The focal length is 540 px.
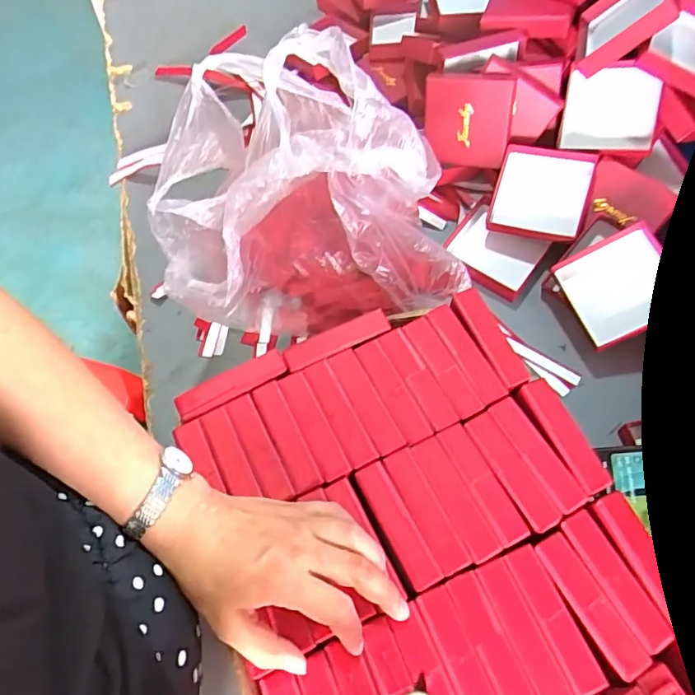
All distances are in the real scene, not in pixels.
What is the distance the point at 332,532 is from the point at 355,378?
127mm

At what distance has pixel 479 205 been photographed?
605mm

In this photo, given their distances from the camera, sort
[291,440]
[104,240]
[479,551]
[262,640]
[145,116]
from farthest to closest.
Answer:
1. [104,240]
2. [145,116]
3. [291,440]
4. [479,551]
5. [262,640]

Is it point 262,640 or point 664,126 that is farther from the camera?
point 664,126

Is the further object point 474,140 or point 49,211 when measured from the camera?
point 49,211

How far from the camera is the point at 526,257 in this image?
1.931 ft

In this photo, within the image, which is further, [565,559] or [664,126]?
[664,126]

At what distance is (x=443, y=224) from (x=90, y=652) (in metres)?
0.504

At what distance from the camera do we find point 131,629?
0.285 m

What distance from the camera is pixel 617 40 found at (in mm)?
520

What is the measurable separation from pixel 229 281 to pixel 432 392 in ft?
0.591

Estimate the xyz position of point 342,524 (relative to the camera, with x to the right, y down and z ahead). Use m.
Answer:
(-0.003, 0.114, 0.347)

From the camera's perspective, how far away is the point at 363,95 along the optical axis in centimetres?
36.2

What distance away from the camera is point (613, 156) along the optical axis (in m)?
0.569

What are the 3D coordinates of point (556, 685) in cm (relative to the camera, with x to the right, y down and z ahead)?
(12.9, 20.8, 33.4)

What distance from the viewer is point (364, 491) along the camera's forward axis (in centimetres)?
39.3

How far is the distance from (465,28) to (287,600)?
63.3cm

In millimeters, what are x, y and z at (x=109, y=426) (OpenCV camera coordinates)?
(-141, 47, 322)

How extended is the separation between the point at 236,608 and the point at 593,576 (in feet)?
0.754

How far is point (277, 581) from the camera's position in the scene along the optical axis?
1.048 ft

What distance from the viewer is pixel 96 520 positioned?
1.044ft

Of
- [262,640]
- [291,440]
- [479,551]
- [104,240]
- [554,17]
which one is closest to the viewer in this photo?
[262,640]

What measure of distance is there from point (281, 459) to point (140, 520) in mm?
113
